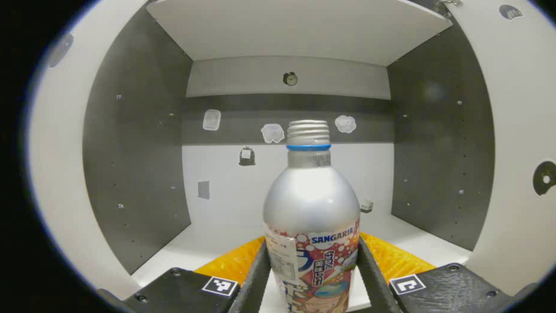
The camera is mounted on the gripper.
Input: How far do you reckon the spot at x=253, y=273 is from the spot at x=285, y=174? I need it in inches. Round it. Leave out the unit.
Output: 3
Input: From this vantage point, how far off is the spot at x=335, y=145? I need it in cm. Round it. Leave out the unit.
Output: 38
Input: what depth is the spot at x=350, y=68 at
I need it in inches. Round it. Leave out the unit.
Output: 15
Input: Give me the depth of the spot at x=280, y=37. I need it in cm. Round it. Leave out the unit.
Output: 30
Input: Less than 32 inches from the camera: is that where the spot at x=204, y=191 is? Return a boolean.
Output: True
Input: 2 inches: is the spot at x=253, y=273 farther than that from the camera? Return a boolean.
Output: True
